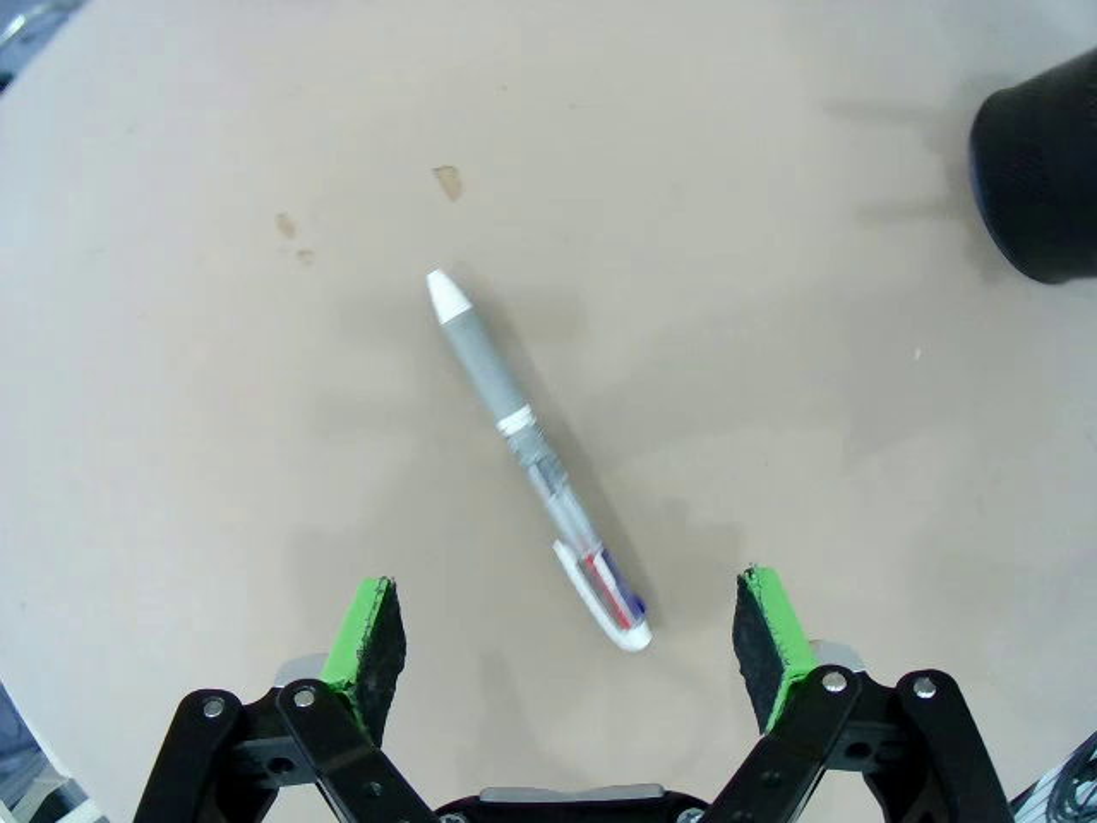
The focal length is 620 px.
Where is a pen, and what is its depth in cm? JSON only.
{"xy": [588, 564], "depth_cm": 19.7}
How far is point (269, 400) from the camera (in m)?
0.199
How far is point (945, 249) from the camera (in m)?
0.183
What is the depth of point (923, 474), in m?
0.196
